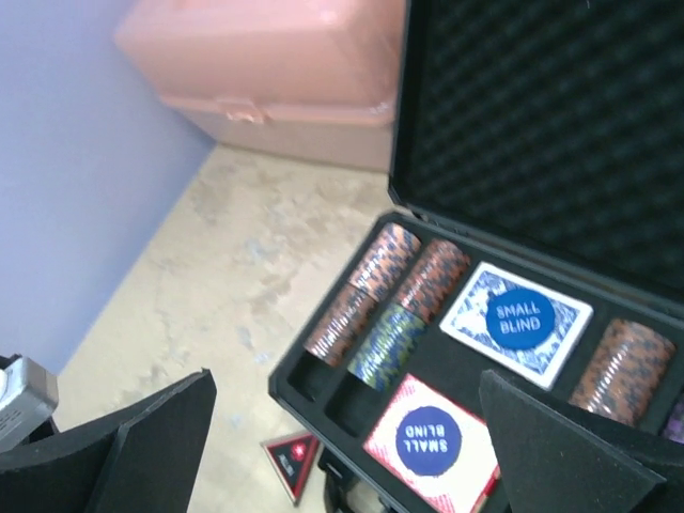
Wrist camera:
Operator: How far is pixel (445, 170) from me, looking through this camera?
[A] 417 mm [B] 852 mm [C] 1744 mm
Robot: A
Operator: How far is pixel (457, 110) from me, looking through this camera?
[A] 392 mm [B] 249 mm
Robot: A
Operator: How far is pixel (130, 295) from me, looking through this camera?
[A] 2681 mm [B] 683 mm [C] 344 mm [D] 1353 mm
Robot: B
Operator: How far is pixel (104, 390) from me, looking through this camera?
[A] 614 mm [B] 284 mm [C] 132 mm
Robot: A
